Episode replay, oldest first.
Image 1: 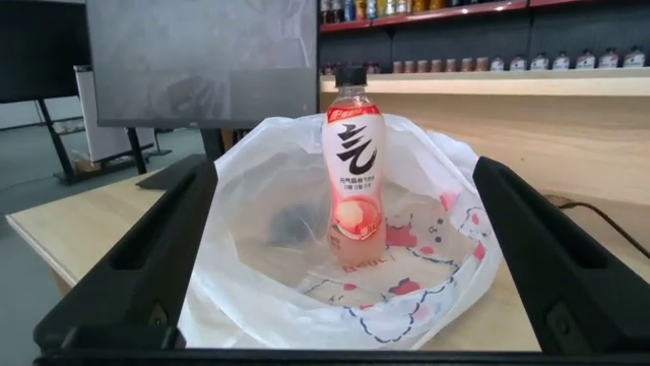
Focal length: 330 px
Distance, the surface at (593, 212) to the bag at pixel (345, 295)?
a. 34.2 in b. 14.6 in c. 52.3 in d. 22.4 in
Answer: b. 14.6 in
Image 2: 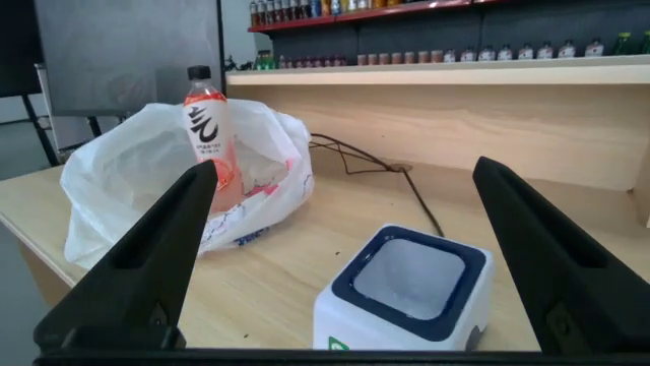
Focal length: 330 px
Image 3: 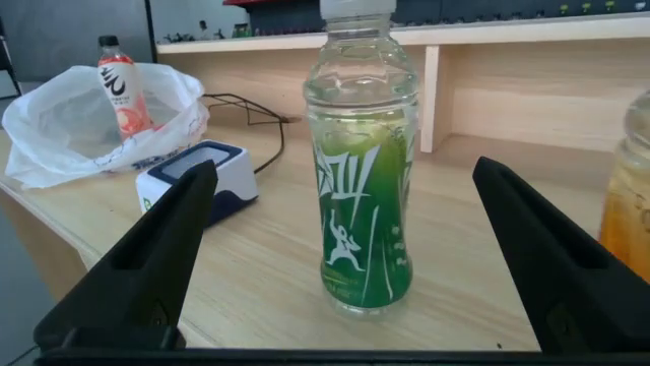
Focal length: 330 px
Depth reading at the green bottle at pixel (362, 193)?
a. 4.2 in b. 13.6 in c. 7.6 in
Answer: c. 7.6 in
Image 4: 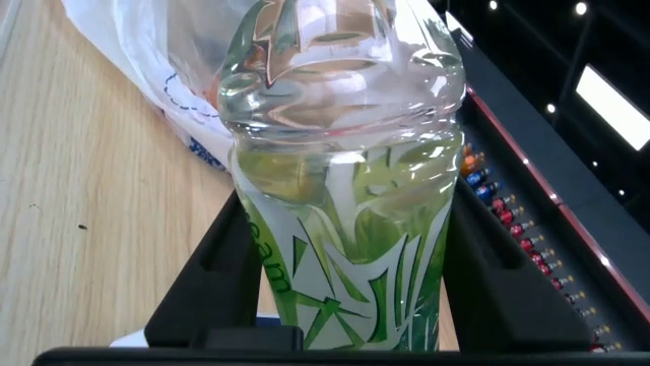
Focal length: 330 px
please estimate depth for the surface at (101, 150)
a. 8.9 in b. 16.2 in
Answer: a. 8.9 in
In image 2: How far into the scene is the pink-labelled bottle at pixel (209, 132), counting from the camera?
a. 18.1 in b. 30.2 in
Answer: a. 18.1 in
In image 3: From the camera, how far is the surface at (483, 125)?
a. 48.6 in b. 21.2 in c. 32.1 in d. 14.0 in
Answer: b. 21.2 in
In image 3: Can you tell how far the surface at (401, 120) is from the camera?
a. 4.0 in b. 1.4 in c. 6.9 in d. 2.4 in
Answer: c. 6.9 in
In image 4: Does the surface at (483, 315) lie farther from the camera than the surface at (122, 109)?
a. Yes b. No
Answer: b. No
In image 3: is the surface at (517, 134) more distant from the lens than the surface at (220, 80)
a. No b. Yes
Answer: a. No
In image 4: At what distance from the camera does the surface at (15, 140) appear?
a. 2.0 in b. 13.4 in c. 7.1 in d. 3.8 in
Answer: c. 7.1 in
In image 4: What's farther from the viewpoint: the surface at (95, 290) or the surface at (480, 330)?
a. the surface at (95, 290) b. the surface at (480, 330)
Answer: a. the surface at (95, 290)
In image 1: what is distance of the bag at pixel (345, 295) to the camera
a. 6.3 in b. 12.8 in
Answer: b. 12.8 in
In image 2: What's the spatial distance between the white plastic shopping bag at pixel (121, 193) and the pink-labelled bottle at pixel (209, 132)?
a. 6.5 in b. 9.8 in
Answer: a. 6.5 in
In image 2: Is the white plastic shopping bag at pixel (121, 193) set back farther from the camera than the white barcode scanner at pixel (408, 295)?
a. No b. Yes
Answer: b. Yes
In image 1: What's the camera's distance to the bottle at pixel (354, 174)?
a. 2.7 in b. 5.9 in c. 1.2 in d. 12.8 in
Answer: d. 12.8 in
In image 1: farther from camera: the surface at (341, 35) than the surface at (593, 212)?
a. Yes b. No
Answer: a. Yes
